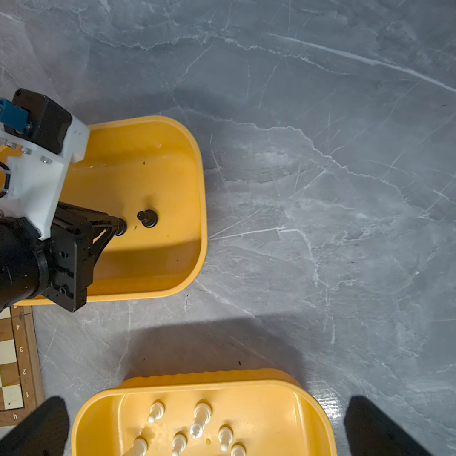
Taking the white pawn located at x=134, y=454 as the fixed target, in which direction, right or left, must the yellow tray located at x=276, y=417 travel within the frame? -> left
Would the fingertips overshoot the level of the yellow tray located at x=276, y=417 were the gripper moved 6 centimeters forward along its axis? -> nope
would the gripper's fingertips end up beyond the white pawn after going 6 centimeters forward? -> nope
